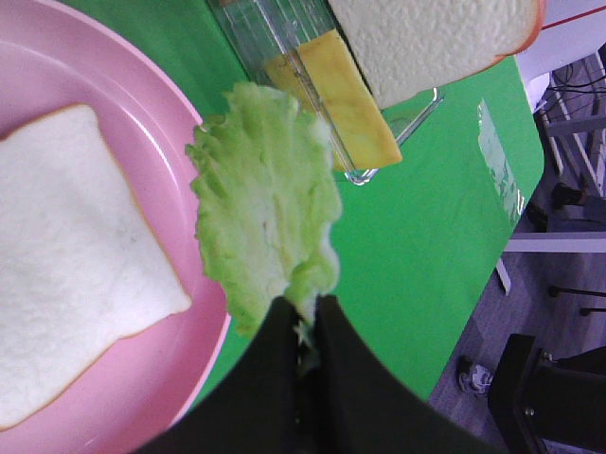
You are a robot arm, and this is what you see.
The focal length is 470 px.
Looking at this photo, what's the depth of the bread at (66, 255)? Report lengths in centimeters. Just the number. If something is missing from the image, reply "can't see it".
18.8
what's the gap in depth from the spot at (261, 437) to the spot at (61, 229)
Report lengths in centimeters. Just the number.
12.5
Let me know the depth of the spot at (48, 359). Report lengths in centimeters. Just the number.
18.2
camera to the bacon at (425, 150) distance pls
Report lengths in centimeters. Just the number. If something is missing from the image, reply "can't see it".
can't see it
